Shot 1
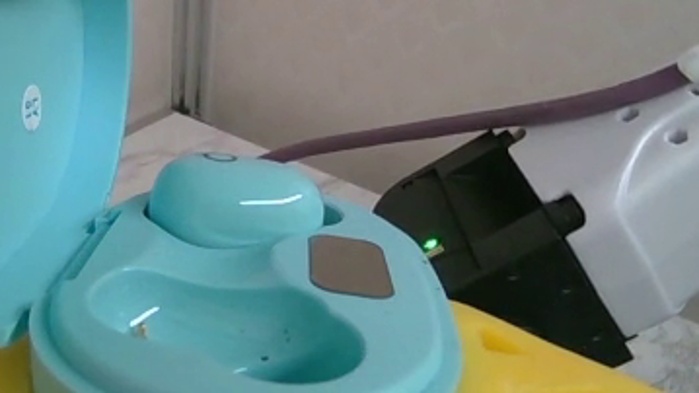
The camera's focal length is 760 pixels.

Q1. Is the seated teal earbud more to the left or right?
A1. left

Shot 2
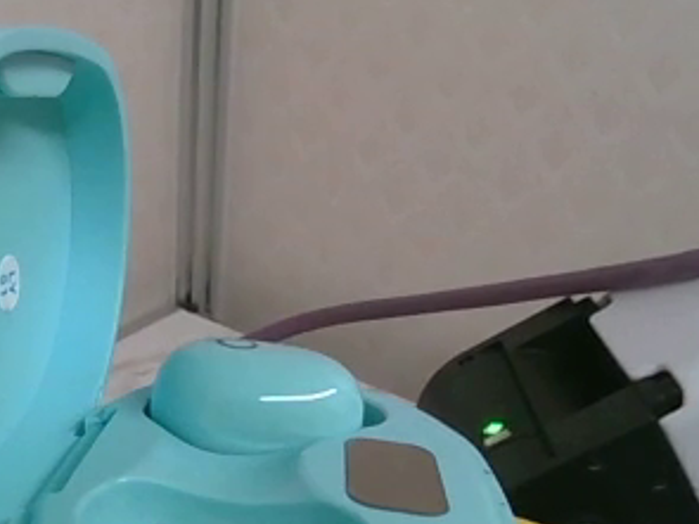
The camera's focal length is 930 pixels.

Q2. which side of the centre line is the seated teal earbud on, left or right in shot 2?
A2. left

